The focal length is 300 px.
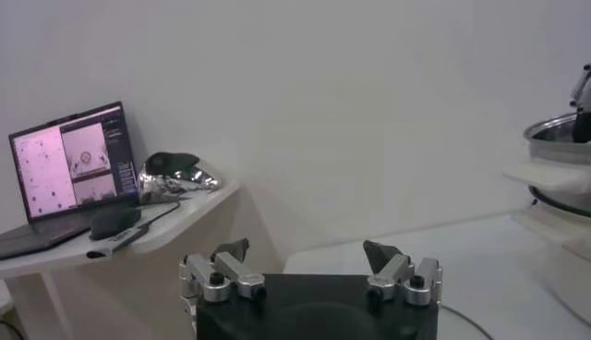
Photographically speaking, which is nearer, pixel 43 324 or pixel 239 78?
pixel 239 78

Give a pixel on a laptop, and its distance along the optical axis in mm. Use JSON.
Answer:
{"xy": [69, 157], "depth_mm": 776}

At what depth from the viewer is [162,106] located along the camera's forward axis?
0.74 metres

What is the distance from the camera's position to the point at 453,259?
21.70 inches

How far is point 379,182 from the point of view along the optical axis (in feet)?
2.29

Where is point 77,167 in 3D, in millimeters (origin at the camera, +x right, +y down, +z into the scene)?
(-565, -10, 773)

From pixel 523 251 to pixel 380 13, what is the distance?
52.3cm

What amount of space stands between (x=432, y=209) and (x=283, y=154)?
363 mm

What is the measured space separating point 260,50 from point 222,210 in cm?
39.7

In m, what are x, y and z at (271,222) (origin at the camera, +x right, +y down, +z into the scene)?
(-0.063, 0.127, 0.761)

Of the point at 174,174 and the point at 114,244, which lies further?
the point at 174,174

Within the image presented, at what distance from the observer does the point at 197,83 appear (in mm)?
717

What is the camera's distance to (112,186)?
754mm

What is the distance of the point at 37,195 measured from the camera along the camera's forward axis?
808 mm

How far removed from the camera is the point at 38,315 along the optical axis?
2.647ft

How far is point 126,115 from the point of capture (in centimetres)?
76.2

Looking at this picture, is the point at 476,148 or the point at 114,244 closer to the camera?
the point at 114,244

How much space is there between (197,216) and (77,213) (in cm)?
44.5
